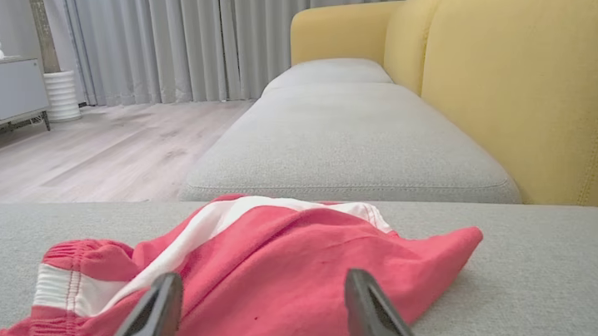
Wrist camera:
**Question:** Judging by depth only, is the spot at pixel 341,52 nearer to the viewer than the spot at pixel 491,299? Reply YES or NO.
**Answer:** NO

**Question:** farther from camera: the spot at pixel 532,71 than the spot at pixel 120,60? Reply YES or NO.
**Answer:** NO

**Question:** What's the camera's distance to the spot at pixel 450,88 in metres? Just the number.
**Answer:** 1.23

**Question:** How far away does the spot at pixel 8,68 sit from the point where this was shot in metres? Just the number.
**Answer:** 2.59

**Question:** The spot at pixel 120,60 and the spot at pixel 532,71: distance in metres? Just the number.
**Answer:** 3.89

